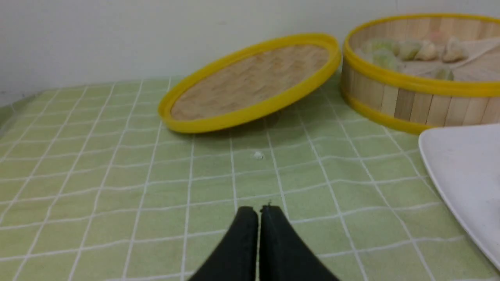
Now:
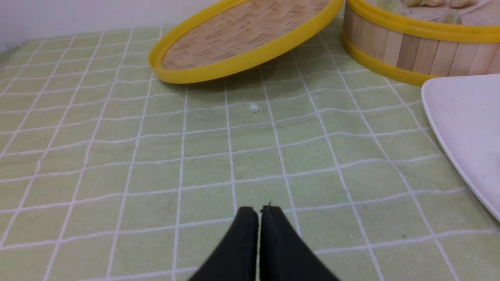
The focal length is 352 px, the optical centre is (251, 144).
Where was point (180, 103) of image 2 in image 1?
[187, 150]
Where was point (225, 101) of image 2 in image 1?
[231, 149]
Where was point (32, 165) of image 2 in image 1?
[42, 211]
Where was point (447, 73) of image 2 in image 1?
[442, 123]
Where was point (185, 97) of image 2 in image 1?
[192, 145]
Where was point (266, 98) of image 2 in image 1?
[270, 146]
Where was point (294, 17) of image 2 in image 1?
[295, 71]
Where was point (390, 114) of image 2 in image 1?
[389, 163]
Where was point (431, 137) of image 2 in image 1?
[430, 186]
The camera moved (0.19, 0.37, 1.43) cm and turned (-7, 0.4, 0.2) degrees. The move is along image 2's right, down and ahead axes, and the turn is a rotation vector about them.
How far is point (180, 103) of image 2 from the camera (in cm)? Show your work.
In image 1: (187, 150)
Lens distortion: small
With the camera's turn undone = (187, 150) rotated by (7, -0.4, -0.2) degrees = (184, 107)
Disparity in x = 184 - 180 = 4 px, too small to triangulate
Estimated depth ≈ 41.5 cm
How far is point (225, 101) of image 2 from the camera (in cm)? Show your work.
In image 1: (231, 149)
Lens distortion: small
With the camera's turn undone = (231, 149) rotated by (7, -0.4, -0.2) degrees = (228, 106)
Disparity in y = 106 - 101 = 5 px, too small to triangulate
Estimated depth ≈ 41.1 cm
